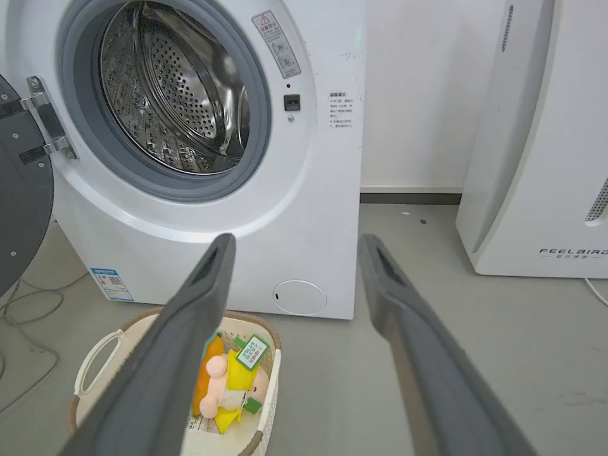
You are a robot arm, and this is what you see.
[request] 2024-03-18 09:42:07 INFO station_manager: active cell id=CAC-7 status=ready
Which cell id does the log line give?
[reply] CAC-7
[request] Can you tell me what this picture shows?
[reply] A gripper's two fingers point towards a white front-loading washing machine, with a basket of colourful soft-looking items on the floor and another white appliance to the right.
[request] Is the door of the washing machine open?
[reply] Yes, the washing machine's door is swung open.
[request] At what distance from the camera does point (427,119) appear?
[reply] 88.5 centimeters
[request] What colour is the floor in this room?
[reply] Grey
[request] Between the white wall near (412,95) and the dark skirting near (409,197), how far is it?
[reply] 33.0 centimeters
